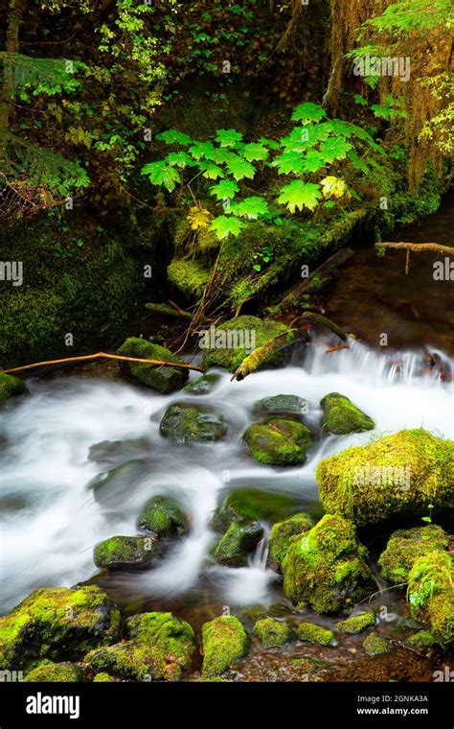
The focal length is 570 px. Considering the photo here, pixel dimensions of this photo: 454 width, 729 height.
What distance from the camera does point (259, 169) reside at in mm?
10047

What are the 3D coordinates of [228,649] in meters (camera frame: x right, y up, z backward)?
(0.01, -1.94, -3.89)

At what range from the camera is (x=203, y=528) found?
5398mm

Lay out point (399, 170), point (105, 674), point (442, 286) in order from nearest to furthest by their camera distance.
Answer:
1. point (105, 674)
2. point (442, 286)
3. point (399, 170)

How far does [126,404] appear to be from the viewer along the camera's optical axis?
7480 mm

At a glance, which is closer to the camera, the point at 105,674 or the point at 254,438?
the point at 105,674

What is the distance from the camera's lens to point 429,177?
38.3ft

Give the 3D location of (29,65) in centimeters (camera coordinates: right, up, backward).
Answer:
(-190, 286, -547)

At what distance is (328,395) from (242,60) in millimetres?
6389

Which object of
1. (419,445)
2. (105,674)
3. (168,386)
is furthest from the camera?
(168,386)

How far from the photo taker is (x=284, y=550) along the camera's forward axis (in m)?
4.68

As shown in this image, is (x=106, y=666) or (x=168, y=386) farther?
(x=168, y=386)

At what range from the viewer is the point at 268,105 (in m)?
10.2

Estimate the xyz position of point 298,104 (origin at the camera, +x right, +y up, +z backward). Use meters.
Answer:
(1.27, 4.65, -10.20)

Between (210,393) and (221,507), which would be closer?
(221,507)

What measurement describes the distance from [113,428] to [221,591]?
118 inches

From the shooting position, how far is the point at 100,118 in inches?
328

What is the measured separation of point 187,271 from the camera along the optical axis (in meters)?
8.72

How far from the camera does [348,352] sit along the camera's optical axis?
781 cm

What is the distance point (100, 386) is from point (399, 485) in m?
4.52

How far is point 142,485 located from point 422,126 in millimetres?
7013

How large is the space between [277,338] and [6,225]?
3884 mm

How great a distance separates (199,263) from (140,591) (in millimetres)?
5386
